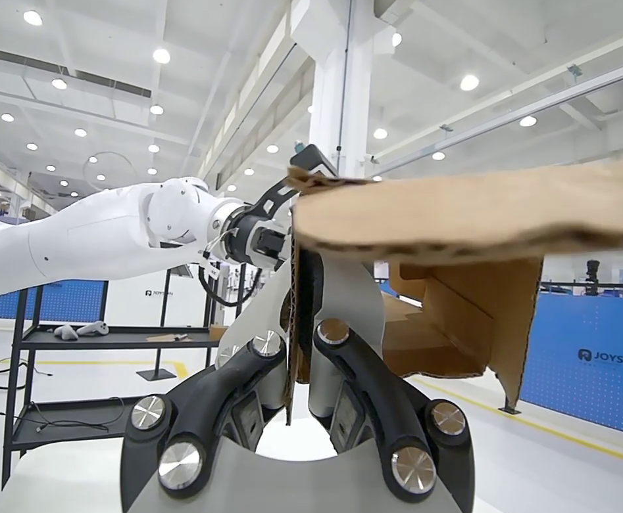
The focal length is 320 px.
distance from camera to the spot at pixel x=585, y=399? Measure in m. Use a full sentence. The spot at pixel x=585, y=399 has a depth from the camera of 2.26 m.
how far between the spot at pixel x=544, y=512 and the spot at pixel x=579, y=493
Measure in m. Use a full sentence. Going straight from the spot at pixel x=544, y=512 to the spot at pixel x=579, y=493 covers 0.33 m.
What's the distance between the spot at pixel x=77, y=484 and the spot at pixel x=585, y=399? Measure in m. Use a full sentence. The actual distance between the spot at pixel x=77, y=484 and the spot at pixel x=585, y=399 is close to 3.09 m.
Verify: the spot at pixel x=611, y=400 has smaller depth from the camera than the spot at pixel x=579, y=493. (yes/no) No.
Identify the one closer to the camera: the spot at pixel x=544, y=512 or the spot at pixel x=72, y=191. Use a full sentence. When the spot at pixel x=544, y=512 and the spot at pixel x=72, y=191 are compared by distance to the camera, the closer is the spot at pixel x=544, y=512.
Taking depth into account, what's the distance between the spot at pixel x=172, y=212 and the spot at pixel x=72, y=191? Measure in m. Use a full sentence. In the real scene, the spot at pixel x=172, y=212 and the spot at pixel x=72, y=191 are separated by 6.03 m, point to point.
Is the spot at pixel x=77, y=484 less than 0.6 m from the camera? (yes/no) Yes.
Less than 0.8 m between the lens and the spot at pixel x=172, y=212? (yes/no) Yes.
